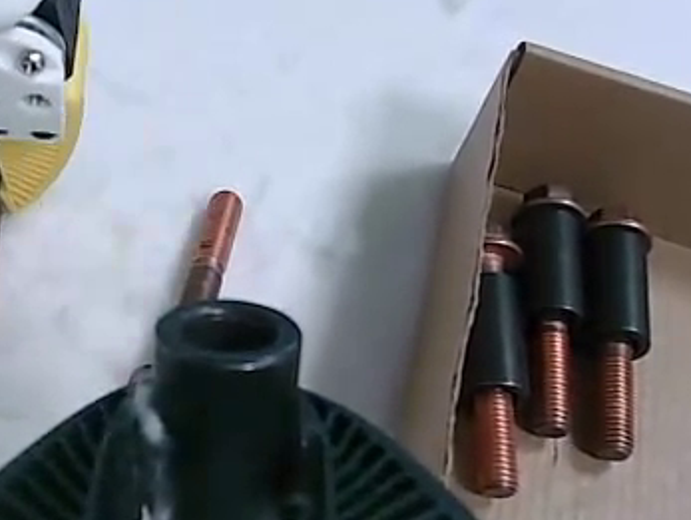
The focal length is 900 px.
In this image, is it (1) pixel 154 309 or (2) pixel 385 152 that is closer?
(1) pixel 154 309

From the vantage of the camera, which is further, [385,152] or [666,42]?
[666,42]

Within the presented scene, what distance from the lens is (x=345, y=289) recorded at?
0.819 feet

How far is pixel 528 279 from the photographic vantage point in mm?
250

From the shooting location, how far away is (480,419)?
8.88 inches

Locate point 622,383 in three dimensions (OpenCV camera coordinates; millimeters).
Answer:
(71, 32, 241)

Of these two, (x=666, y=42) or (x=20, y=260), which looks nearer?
(x=20, y=260)

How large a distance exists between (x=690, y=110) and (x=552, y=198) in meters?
0.041

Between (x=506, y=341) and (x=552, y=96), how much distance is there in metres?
0.071

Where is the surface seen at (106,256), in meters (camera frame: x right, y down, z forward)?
(-0.064, -0.001, 0.237)

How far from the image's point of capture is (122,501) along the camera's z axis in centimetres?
11.5

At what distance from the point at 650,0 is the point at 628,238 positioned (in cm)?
14.3

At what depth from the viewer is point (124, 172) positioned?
0.837ft

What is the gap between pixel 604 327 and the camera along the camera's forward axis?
0.245 meters

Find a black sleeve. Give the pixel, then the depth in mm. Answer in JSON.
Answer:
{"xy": [224, 485], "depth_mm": 119}

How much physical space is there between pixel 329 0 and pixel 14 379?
17.8 cm

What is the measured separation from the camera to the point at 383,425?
228 millimetres

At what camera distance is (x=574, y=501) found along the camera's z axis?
0.229m
